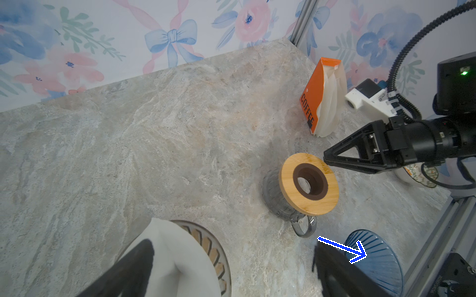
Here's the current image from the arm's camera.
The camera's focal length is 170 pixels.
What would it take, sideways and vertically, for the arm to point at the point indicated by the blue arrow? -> 9.2 inches to the right, then 7.8 inches down
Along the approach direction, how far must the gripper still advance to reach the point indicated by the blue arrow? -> about 4.8 inches
